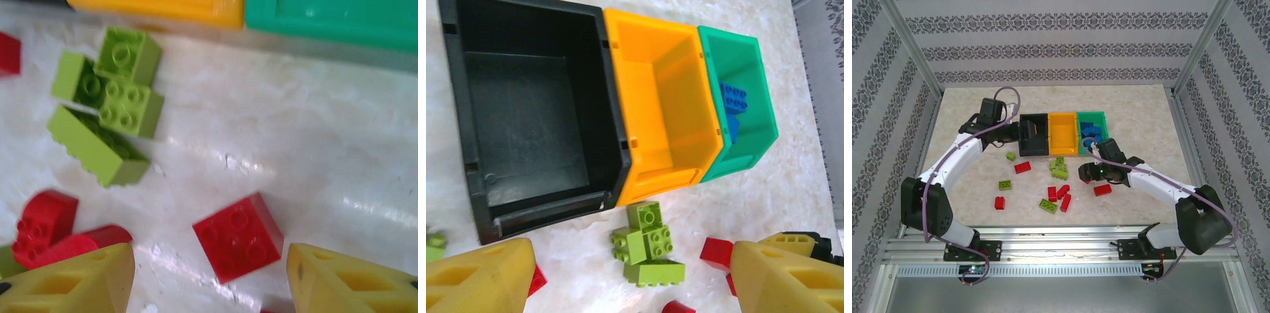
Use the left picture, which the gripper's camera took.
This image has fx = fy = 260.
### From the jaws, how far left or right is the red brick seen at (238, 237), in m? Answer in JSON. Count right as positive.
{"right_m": 0.013}

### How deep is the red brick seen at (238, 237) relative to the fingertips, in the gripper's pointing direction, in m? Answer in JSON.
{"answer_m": 0.021}

